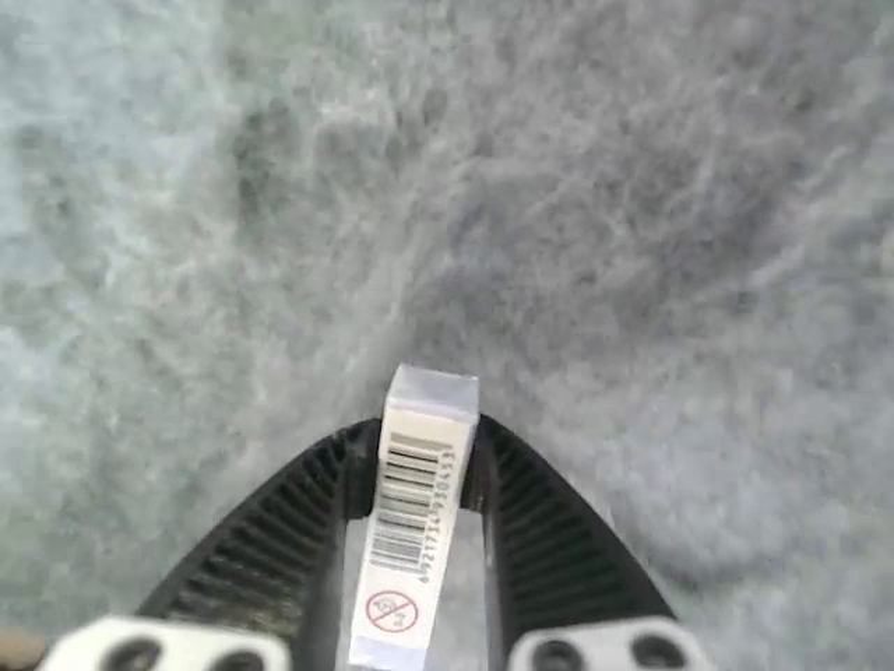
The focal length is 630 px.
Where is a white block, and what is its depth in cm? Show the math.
Position in the image: (421, 531)
Edges: (371, 513), (453, 528)
Apparent size = √((453 - 371)² + (528 - 513)²) = 83 px
Actual size ≈ 1.6 cm
Distance = focal length × actual size / apparent size = 630 × 1.6 / 83 = 12.1 cm
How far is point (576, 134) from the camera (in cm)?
12.3
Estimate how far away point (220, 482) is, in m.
0.159
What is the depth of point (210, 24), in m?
0.116
